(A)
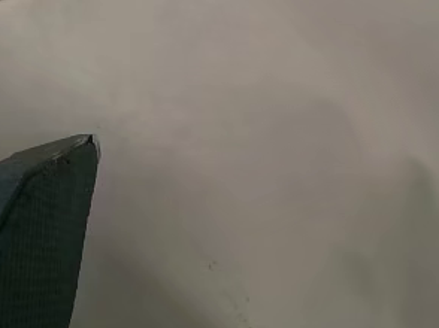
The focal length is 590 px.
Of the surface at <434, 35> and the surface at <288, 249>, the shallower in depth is the surface at <288, 249>.
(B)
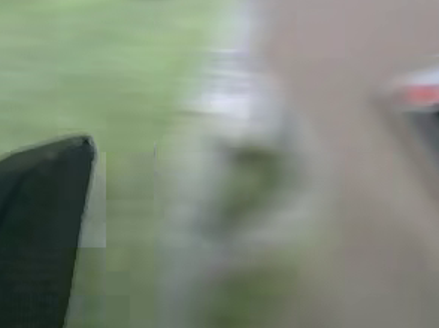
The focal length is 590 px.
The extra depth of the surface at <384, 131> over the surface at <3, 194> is 0.110 m.
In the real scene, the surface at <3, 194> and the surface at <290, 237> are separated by 0.099 m, point to point.
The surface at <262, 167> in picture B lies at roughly 0.173 m from the camera.
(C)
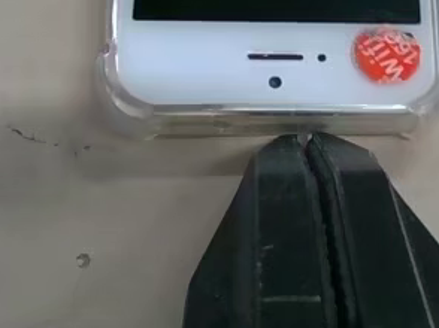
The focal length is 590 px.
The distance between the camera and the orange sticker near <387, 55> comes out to 0.099 m.
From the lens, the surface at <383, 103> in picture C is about 0.096 m away.
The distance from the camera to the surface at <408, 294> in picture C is 0.061 m.
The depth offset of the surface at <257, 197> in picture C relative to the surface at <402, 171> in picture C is -0.027 m.
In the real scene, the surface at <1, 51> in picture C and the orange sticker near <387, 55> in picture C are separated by 0.070 m, point to point.
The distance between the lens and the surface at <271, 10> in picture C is 0.102 m.
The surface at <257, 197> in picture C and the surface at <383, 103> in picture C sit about 0.035 m from each other.
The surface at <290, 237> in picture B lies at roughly 0.159 m from the camera.
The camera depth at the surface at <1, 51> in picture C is 0.111 m.
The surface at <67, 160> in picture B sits 0.091 m from the camera.
